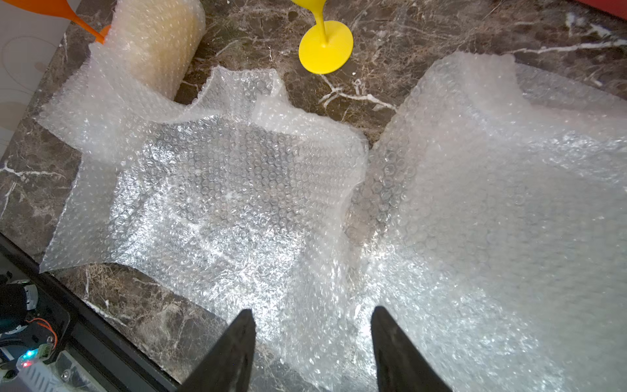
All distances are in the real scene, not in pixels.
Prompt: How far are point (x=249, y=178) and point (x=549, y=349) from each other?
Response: 337 millimetres

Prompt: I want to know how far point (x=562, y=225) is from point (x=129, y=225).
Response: 497 millimetres

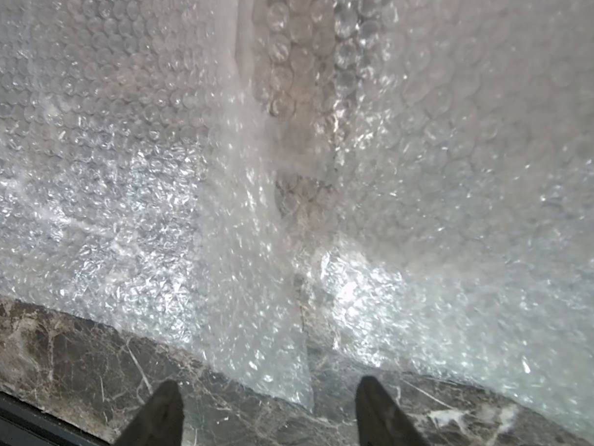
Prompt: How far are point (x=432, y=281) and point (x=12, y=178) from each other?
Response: 283 millimetres

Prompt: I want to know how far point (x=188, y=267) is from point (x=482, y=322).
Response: 165 millimetres

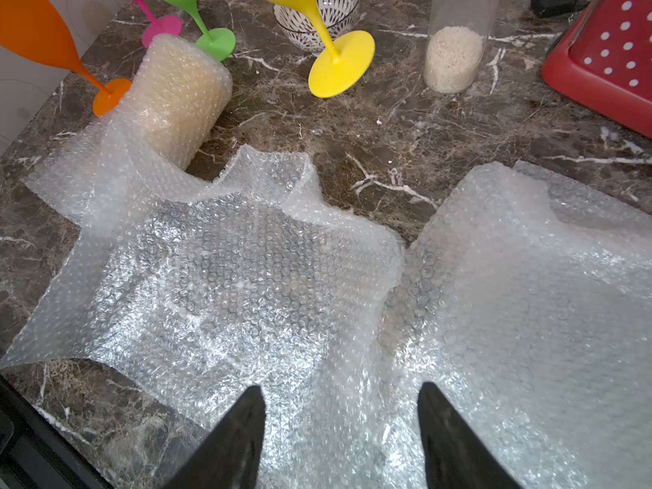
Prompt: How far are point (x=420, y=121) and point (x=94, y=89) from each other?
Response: 537 millimetres

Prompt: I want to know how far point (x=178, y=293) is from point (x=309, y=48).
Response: 331 millimetres

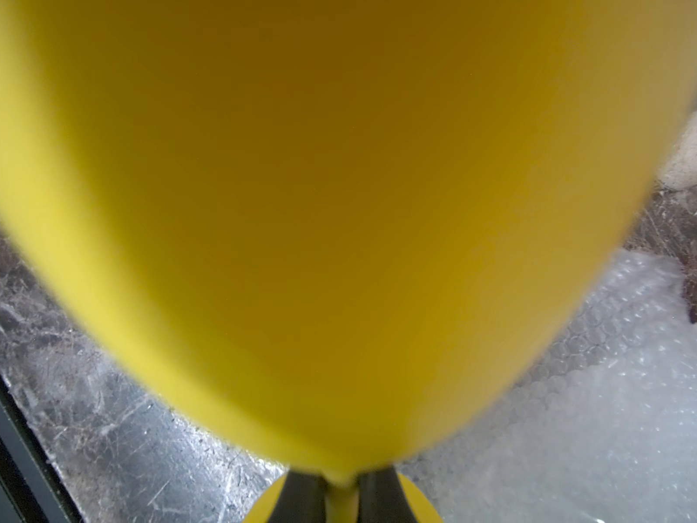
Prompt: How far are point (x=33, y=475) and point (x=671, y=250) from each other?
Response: 526 millimetres

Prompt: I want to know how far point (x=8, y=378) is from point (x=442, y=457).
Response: 283 millimetres

